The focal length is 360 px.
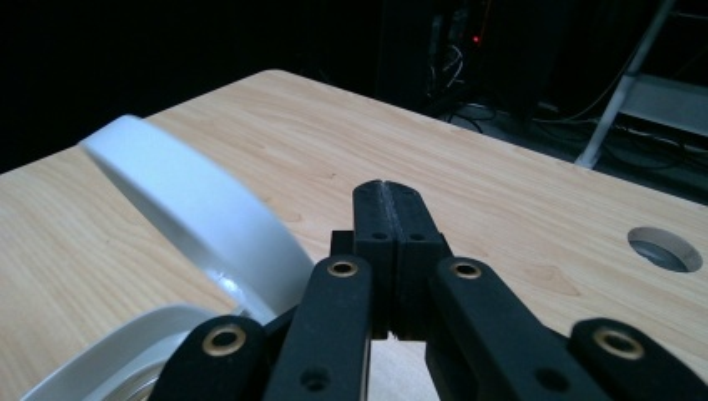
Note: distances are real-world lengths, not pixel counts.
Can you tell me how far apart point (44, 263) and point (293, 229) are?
19.4cm

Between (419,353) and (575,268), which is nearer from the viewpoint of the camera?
(419,353)

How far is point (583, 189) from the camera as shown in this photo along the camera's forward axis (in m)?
0.353

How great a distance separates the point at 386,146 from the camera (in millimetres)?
411

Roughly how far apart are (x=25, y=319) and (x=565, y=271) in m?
0.387

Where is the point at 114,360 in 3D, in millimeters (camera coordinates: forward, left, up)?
(128, 85, -57)

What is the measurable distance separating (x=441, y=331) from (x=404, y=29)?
146.2 centimetres

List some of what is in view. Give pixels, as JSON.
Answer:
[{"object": "lid", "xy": [201, 219]}]

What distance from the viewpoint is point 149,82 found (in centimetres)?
85.6

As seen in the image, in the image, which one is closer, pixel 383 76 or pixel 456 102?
pixel 383 76

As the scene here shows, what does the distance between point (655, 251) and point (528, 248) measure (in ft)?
0.372

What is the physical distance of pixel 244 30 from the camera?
3.466ft

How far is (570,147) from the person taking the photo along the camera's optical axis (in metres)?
1.677

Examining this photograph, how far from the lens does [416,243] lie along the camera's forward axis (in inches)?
3.05

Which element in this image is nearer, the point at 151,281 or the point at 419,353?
the point at 419,353

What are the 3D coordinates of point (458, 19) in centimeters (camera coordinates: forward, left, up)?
(173.4, -50.4, 86.8)

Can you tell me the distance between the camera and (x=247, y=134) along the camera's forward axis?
43.0 cm

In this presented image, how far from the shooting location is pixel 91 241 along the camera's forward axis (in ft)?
0.987
